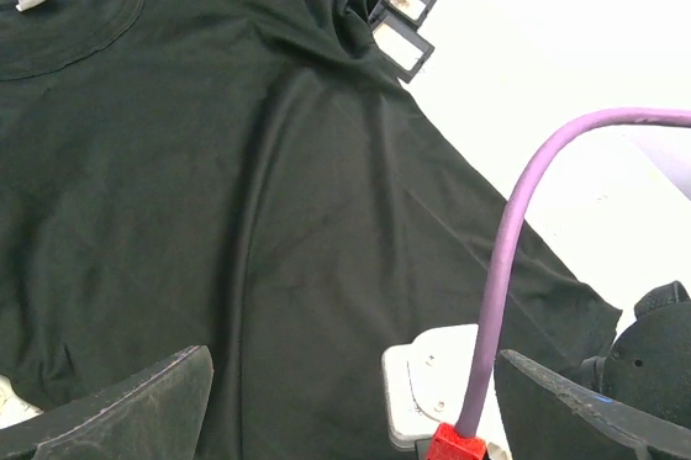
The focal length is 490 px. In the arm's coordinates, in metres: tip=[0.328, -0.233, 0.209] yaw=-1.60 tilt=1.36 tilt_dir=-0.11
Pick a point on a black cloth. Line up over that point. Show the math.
Black cloth: pixel (215, 173)
Where the gripper would land: (244, 449)
Offset right in the picture ≈ -0.045 m
Offset up in the picture ≈ 0.203 m
Picture right, in the arm's axes = (cos(yaw), sin(yaw)) = (cos(-1.60), sin(-1.60)) = (-0.029, -1.000)
Picture up, in the arm's axes = (-sin(yaw), cos(yaw)) = (1.000, -0.029)
Move = offset right × picture right + offset up × picture up = -0.045 × (-0.029, -1.000) + 0.203 × (1.000, -0.029) = (0.204, 0.039) m
Target = tip + move = (0.328, -0.233) + (0.204, 0.039) = (0.532, -0.194) m
Length of the move = √(0.204² + 0.039²) = 0.208 m
Lined up already (within 0.02 m)? 0.208 ≥ 0.02, so no
